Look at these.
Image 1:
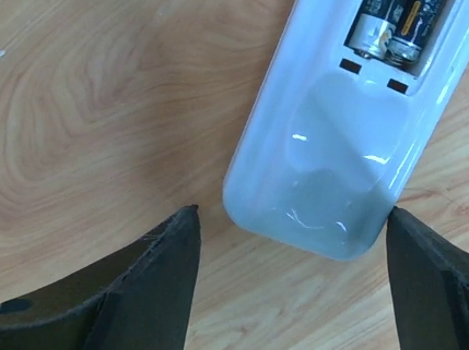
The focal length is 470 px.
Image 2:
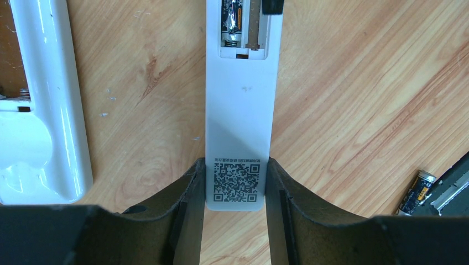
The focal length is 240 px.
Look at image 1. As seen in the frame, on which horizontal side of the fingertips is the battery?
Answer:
Right.
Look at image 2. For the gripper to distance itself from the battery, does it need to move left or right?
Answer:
Left.
